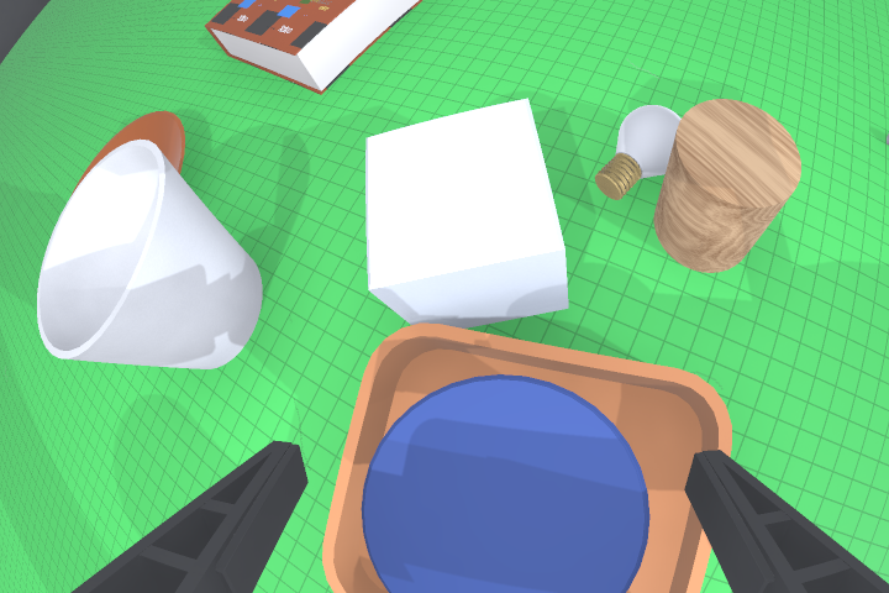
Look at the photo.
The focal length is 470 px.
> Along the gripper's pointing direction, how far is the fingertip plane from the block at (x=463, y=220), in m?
Close to 0.054 m.
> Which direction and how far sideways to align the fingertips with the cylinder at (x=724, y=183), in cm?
For the cylinder at (x=724, y=183): 6.8 cm right.
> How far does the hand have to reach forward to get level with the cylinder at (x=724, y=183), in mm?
Something like 54 mm.
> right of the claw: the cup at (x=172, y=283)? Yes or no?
no
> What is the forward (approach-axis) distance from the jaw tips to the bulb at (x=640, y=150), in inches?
That'd be 3.9 in.
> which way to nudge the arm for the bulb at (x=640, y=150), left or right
For the bulb at (x=640, y=150), it's right.
